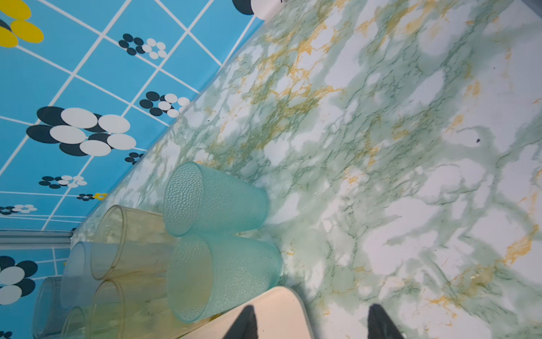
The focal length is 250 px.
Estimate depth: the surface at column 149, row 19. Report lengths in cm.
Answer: 46.0
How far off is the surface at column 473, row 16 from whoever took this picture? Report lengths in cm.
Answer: 22.9
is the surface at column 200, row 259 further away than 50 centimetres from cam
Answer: no
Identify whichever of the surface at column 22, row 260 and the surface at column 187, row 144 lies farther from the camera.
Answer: surface at column 22, row 260
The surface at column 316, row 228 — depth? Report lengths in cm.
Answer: 30.1
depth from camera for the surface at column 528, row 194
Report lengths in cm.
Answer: 17.3
